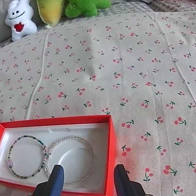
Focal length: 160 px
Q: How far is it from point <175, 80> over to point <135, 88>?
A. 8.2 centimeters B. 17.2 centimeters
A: A
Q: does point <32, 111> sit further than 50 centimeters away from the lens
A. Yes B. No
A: B
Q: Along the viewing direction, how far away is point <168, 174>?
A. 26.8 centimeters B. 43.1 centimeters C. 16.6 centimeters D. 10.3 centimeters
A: C
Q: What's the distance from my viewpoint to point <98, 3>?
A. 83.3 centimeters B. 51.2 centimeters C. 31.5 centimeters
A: B
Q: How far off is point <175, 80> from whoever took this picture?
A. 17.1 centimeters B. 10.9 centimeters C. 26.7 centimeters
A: C
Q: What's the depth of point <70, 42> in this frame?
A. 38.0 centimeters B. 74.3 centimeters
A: A
